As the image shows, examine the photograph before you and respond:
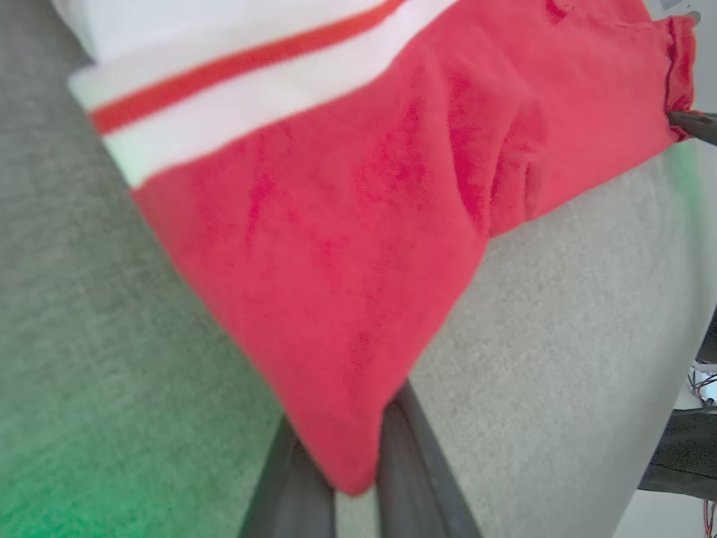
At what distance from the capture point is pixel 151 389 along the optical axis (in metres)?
0.088

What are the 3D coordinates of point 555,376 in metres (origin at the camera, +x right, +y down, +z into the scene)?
(0.088, 0.048, 0.167)

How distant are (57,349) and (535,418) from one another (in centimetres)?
16.6

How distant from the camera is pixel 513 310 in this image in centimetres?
15.3

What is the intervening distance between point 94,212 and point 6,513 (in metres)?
0.067

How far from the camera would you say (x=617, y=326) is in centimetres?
20.2

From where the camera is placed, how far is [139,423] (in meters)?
0.086

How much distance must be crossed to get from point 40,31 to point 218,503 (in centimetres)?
12.3

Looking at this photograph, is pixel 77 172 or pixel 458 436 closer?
pixel 77 172

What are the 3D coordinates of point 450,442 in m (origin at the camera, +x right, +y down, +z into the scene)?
(0.032, 0.060, 0.130)

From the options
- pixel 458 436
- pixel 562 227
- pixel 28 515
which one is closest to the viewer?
pixel 28 515

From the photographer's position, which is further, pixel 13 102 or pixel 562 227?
pixel 562 227

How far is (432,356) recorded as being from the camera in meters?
0.128

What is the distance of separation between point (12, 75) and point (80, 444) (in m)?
0.086

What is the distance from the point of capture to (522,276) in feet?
0.519

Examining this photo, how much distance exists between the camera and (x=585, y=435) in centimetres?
17.7

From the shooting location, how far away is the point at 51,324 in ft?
0.261
